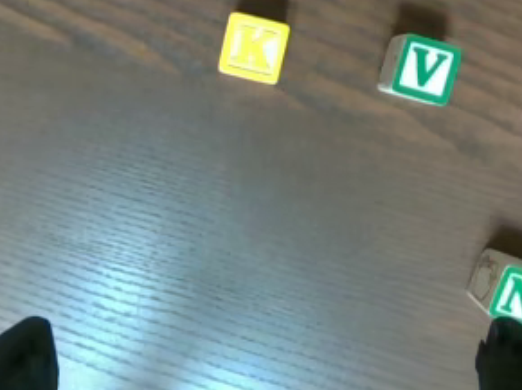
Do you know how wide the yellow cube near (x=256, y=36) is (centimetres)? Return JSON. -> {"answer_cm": 3.0}
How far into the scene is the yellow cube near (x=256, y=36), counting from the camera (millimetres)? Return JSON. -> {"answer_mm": 287}
